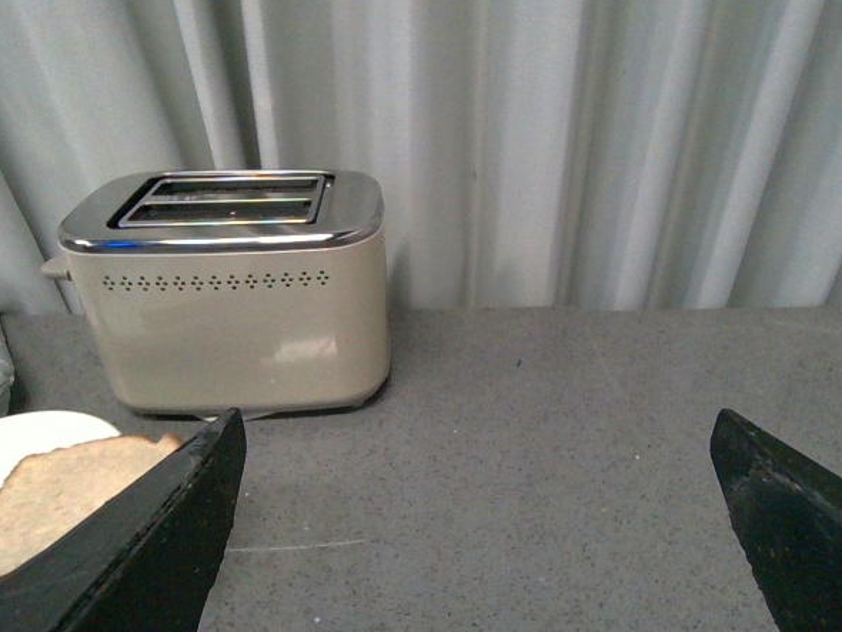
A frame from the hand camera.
Operator: Left or right of the claw is the toaster at (x=227, y=297)?
Robot: left
Operator: What is the forward (approach-axis) distance from the jaw tips to the toaster at (x=227, y=297) (centimetres)?
Robot: 30.0 centimetres
